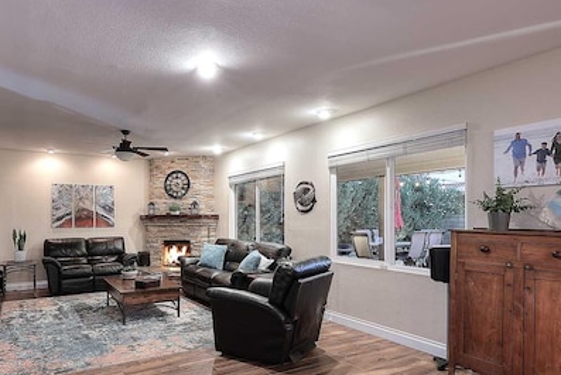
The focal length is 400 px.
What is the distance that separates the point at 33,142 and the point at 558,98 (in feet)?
22.2

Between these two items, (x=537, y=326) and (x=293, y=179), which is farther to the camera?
(x=293, y=179)

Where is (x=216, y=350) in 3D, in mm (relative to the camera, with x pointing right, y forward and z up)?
(-639, 3802, -1623)

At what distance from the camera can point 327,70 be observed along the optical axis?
372cm

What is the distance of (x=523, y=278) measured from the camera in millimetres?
3178

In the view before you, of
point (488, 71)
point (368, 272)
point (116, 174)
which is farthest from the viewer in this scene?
point (116, 174)

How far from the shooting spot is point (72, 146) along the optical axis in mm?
6686

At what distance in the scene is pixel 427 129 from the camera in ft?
14.5

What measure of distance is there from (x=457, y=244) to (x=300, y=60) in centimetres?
200

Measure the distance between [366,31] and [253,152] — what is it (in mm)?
4196

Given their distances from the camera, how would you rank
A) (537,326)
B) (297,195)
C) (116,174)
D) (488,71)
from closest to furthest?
(537,326) → (488,71) → (297,195) → (116,174)

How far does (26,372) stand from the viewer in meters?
3.01

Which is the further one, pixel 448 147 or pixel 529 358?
pixel 448 147

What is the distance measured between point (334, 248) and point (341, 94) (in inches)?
79.3

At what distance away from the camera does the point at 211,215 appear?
8016mm

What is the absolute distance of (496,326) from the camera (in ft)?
10.8

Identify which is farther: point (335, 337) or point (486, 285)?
point (335, 337)

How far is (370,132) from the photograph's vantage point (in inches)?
196

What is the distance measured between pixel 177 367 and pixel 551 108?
12.2 ft

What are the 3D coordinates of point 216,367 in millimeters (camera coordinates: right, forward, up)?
(-577, 3421, -1619)

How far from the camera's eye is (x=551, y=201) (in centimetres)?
328

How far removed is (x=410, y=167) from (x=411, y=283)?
4.17 ft

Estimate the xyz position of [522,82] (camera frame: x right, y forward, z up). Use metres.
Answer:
(1.92, 3.76, 0.83)
